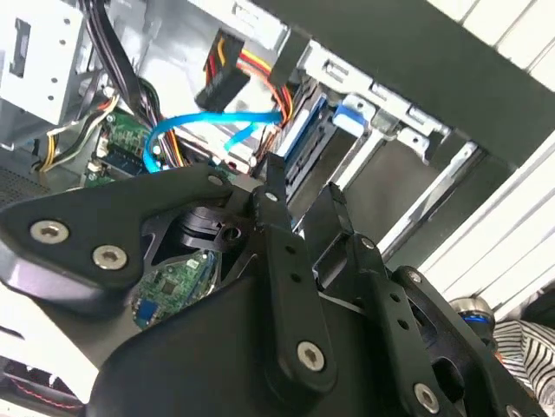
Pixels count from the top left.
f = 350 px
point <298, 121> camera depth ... 19 cm
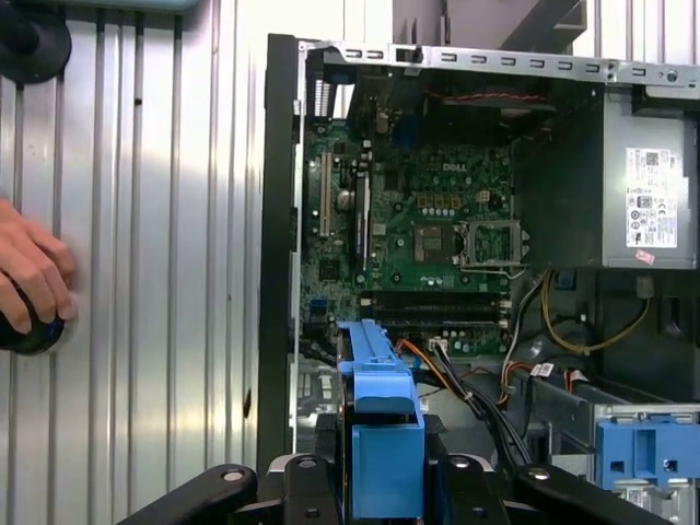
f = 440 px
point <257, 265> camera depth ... 47 cm
